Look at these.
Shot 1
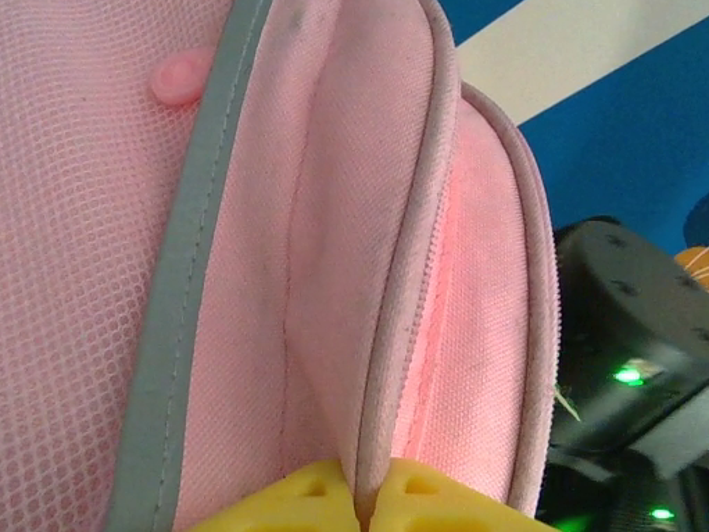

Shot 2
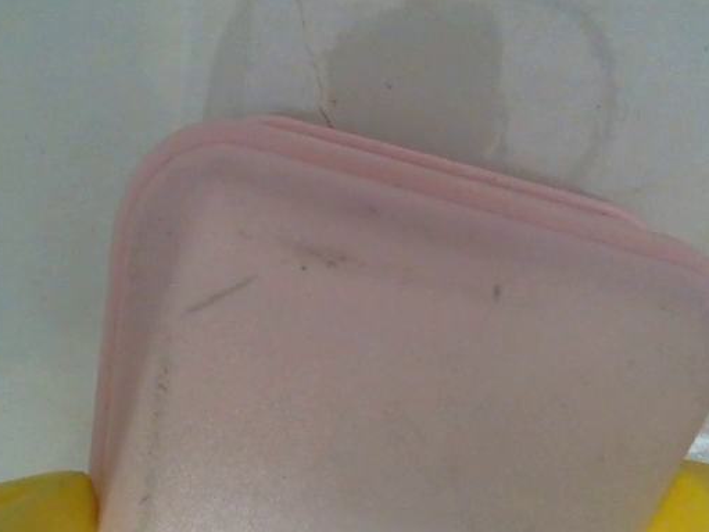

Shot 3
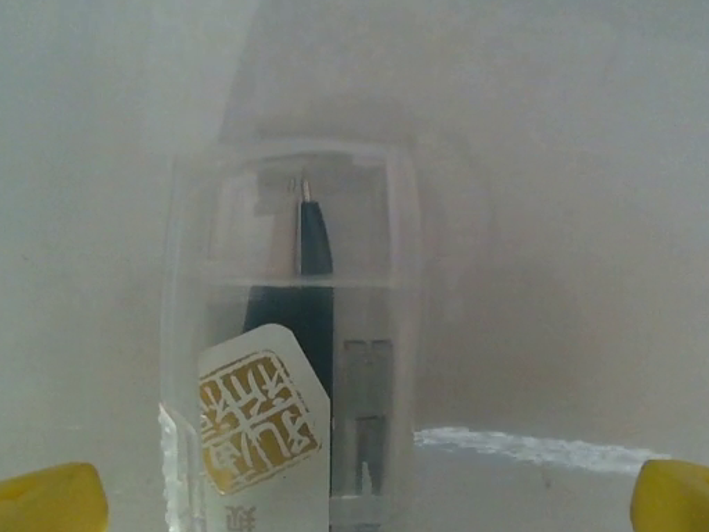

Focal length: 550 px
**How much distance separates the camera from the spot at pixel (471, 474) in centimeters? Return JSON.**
{"estimate_cm": 11.8}

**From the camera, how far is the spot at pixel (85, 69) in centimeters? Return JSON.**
{"estimate_cm": 10.0}

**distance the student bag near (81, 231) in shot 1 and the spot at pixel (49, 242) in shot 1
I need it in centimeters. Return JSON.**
{"estimate_cm": 0.6}

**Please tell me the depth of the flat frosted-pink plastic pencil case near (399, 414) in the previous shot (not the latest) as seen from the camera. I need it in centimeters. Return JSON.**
{"estimate_cm": 8.3}

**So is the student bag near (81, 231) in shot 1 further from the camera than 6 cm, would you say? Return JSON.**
{"estimate": true}

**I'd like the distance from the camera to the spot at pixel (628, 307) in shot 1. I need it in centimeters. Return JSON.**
{"estimate_cm": 14.0}

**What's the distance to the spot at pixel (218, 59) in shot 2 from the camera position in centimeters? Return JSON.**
{"estimate_cm": 9.4}

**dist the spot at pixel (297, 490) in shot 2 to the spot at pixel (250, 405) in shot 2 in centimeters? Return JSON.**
{"estimate_cm": 1.7}

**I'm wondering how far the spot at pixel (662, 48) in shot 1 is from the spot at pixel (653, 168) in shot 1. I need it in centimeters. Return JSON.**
{"estimate_cm": 11.6}

